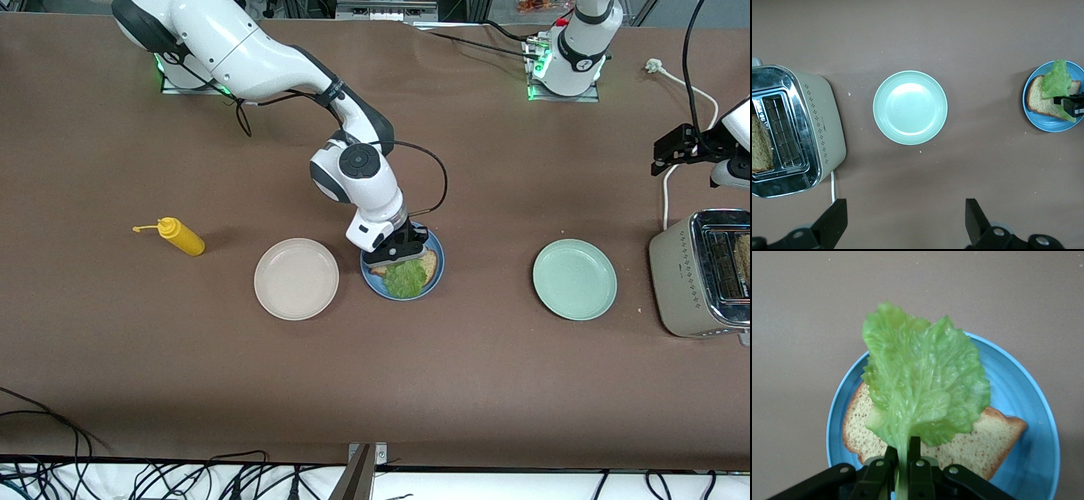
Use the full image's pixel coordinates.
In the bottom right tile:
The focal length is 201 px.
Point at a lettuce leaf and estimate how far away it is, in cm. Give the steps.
Location: (923, 389)
Edge pixels: (873, 402), (989, 391)
Size in the image = √((989 - 873)² + (402 - 391)²) = 117 px
Actual size ≈ 8.7 cm
Depth = focal length × actual size / size in the image = 201 × 8.7 / 117 = 14.9 cm
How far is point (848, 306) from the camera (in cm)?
23.0
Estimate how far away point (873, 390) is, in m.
0.151
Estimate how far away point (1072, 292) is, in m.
0.174
